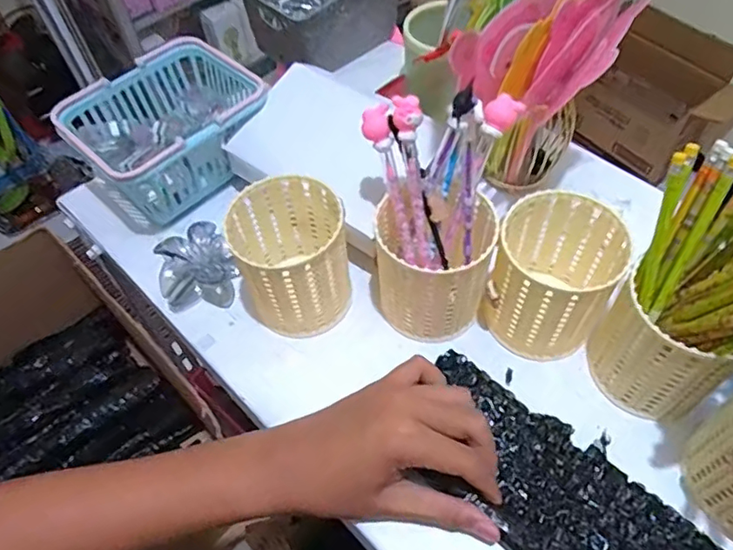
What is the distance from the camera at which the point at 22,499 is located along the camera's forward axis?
32.8 centimetres

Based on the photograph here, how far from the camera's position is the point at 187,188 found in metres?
0.516

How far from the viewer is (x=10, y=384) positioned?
74.8 centimetres

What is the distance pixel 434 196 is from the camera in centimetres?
40.6

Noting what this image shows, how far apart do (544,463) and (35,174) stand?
82.47 inches

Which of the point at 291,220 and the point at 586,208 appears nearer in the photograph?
the point at 586,208

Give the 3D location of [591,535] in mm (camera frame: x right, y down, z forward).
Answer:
(142, 164, 356)

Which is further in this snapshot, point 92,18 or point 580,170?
point 92,18

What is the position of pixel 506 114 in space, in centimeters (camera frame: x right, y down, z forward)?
(9.3, -10.7, 37.8)

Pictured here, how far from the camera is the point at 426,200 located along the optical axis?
0.400 metres

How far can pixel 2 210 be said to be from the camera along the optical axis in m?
1.879

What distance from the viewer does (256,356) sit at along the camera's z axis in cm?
44.5

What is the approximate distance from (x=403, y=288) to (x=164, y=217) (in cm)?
25.1

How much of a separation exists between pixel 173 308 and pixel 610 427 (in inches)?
13.79

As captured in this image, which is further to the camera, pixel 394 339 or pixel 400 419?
pixel 394 339

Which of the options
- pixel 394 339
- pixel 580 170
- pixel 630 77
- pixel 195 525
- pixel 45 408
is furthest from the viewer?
pixel 630 77

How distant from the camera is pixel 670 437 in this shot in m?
0.394

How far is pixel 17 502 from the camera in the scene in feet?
1.068

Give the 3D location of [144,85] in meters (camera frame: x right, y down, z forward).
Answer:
(-0.211, -0.181, 0.541)

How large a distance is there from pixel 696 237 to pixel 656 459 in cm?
15.7

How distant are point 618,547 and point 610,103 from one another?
1657 millimetres

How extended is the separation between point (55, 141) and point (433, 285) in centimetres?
228.5

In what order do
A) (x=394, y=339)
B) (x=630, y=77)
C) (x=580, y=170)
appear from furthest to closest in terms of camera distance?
(x=630, y=77)
(x=580, y=170)
(x=394, y=339)
